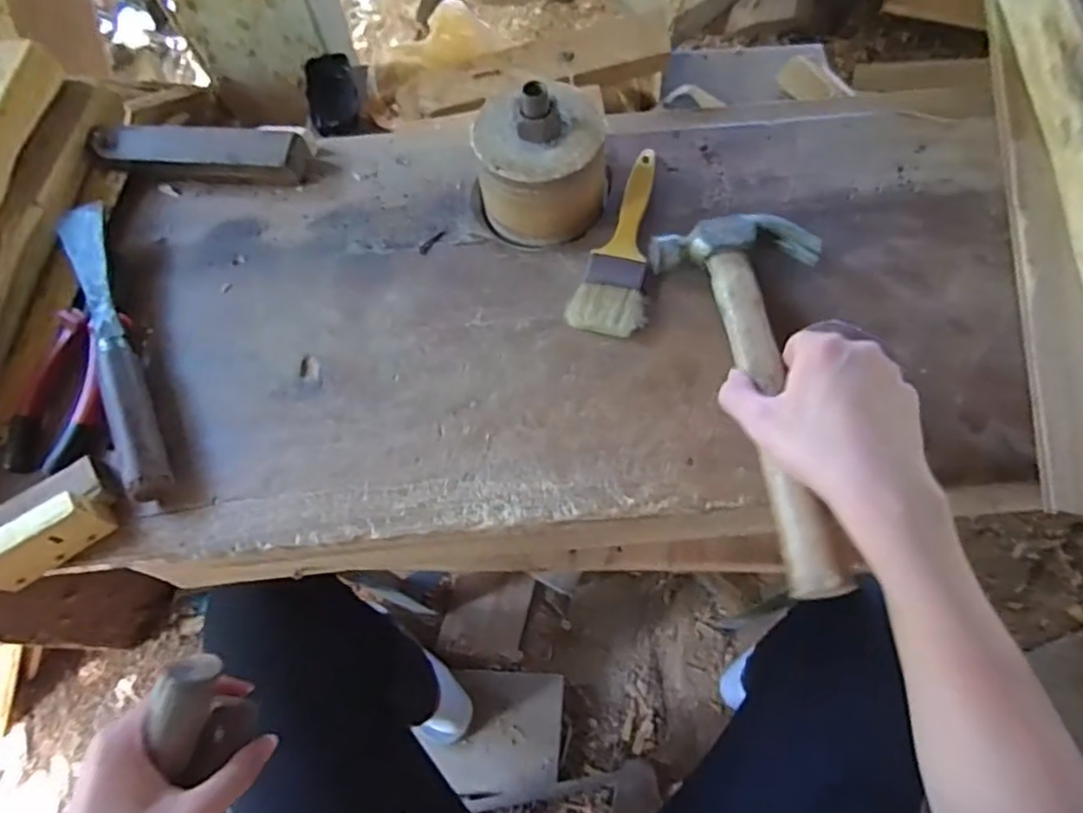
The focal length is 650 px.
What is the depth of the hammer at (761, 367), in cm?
43.3
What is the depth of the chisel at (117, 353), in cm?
49.5
